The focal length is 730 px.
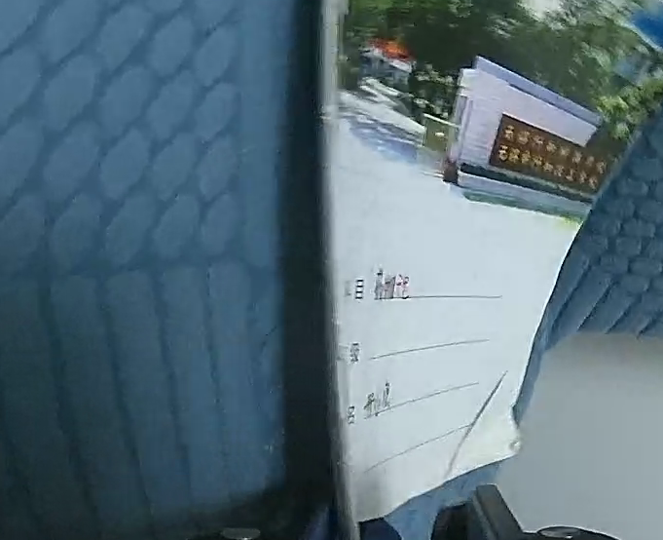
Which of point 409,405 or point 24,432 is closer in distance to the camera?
point 24,432

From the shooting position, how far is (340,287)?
0.181 metres

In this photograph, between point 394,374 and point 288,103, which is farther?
point 394,374

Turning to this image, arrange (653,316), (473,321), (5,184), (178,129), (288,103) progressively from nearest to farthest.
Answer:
(5,184) → (178,129) → (288,103) → (473,321) → (653,316)

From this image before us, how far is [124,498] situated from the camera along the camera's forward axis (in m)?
0.134

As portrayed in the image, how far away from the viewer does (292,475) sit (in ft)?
0.597

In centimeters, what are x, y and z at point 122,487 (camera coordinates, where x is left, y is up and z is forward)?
(4.1, -4.1, 13.3)

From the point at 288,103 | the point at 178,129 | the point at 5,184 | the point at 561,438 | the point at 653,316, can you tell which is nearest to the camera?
the point at 5,184

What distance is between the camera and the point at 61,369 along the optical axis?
11.9cm

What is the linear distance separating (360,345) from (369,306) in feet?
0.035

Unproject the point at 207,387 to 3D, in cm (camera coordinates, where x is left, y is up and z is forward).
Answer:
(2.6, -2.4, 15.1)

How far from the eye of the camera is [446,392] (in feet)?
0.784

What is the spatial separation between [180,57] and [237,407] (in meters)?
0.076

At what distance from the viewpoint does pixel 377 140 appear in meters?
0.183

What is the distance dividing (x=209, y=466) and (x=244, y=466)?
0.013 metres

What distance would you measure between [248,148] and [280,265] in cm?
2.9

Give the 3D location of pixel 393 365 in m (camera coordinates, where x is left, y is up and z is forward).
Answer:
(-0.018, -0.027, 0.208)

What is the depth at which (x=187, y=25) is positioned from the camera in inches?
5.17

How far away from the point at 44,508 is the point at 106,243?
4.8cm

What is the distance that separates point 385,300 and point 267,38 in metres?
0.081

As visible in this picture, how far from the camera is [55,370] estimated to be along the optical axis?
11.7cm

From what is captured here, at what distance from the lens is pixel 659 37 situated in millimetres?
216

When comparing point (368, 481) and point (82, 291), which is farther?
point (368, 481)
